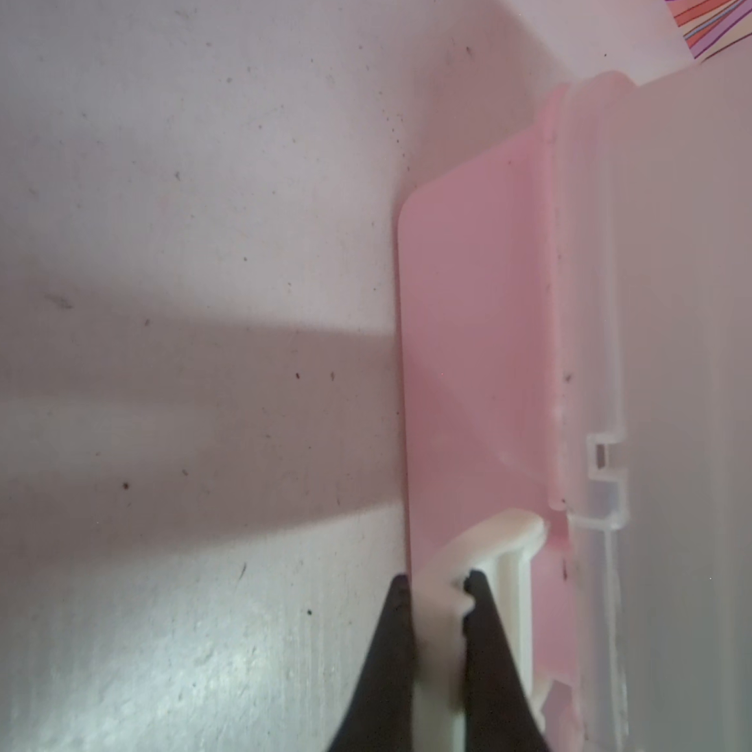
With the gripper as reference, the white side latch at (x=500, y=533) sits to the right.
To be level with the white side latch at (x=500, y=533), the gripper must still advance 0.015m.
